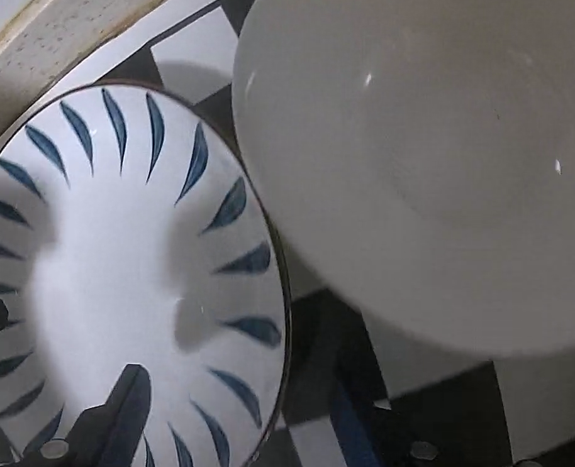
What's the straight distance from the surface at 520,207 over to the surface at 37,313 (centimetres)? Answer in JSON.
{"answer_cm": 21.7}
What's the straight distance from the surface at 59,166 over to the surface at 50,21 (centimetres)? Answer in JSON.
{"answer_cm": 7.8}
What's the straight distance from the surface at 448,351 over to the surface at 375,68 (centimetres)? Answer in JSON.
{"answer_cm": 10.0}
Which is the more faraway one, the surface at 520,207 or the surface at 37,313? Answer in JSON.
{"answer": "surface at 37,313"}
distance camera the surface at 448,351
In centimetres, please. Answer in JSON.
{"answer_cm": 12.0}
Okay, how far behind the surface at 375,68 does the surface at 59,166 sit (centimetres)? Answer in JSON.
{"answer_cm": 2.7}
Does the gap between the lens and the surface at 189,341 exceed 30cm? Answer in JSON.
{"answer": false}
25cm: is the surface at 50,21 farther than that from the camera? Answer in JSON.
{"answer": false}
